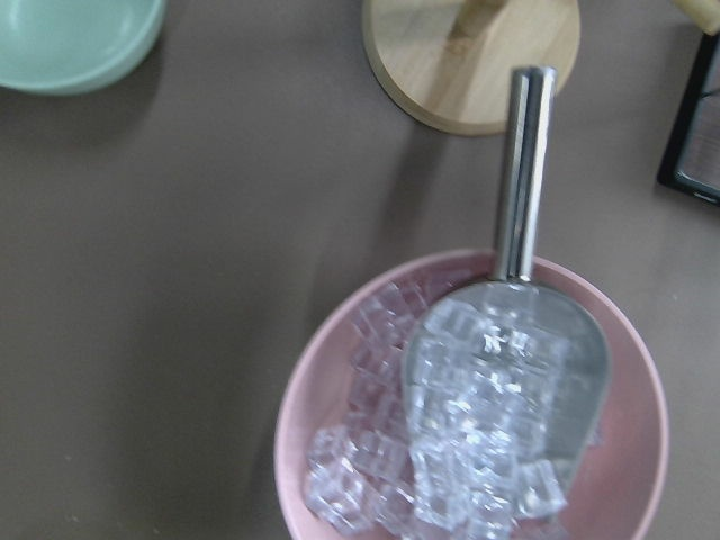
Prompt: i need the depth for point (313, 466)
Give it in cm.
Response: 28.9 cm.

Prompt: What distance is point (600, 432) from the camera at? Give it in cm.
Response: 31.1 cm.

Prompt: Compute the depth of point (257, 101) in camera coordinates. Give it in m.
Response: 0.346 m.

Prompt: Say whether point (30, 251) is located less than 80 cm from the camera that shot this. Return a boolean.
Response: True

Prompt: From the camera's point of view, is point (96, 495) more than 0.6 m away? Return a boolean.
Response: False

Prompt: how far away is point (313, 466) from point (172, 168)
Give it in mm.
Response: 206 mm.

